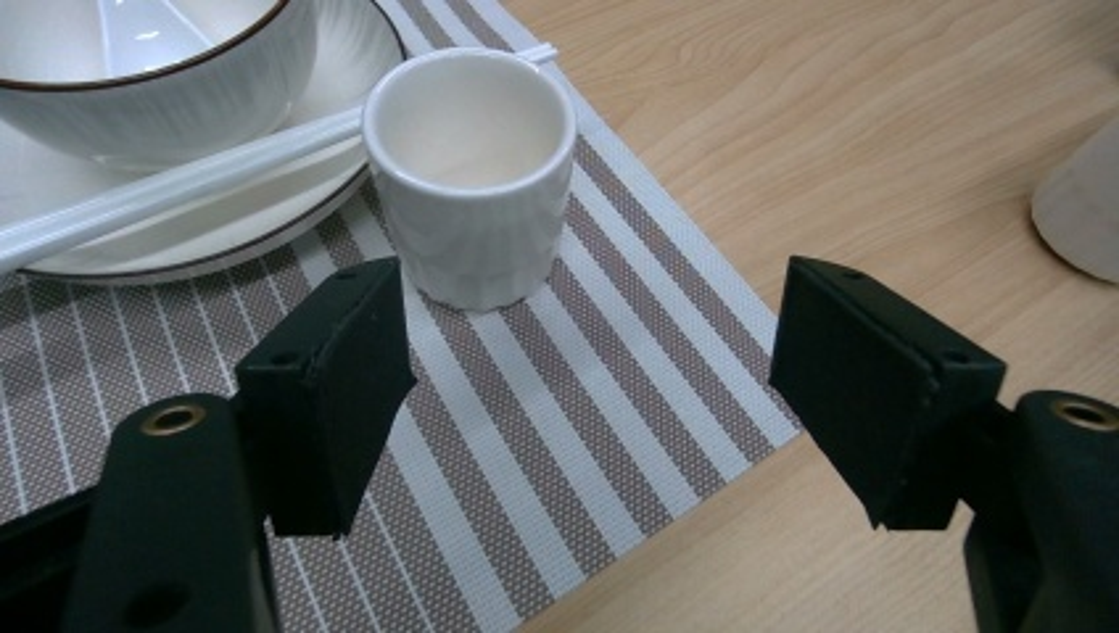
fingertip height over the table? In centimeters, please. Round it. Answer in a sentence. To bring its tips level with the table, the hand must descend 10 centimeters.
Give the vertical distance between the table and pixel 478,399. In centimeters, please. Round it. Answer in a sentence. Relative to the table, the height of pixel 478,399 is 0 centimeters.
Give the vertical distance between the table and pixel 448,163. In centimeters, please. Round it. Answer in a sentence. Measured up from the table, pixel 448,163 is at 4 centimeters.
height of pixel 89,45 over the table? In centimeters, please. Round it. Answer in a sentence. Pixel 89,45 is 4 centimeters above the table.
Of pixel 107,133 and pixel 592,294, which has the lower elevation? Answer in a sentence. Of pixel 107,133 and pixel 592,294, pixel 592,294 is lower.
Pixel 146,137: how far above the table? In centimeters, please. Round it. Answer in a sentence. Pixel 146,137 is 5 centimeters above the table.
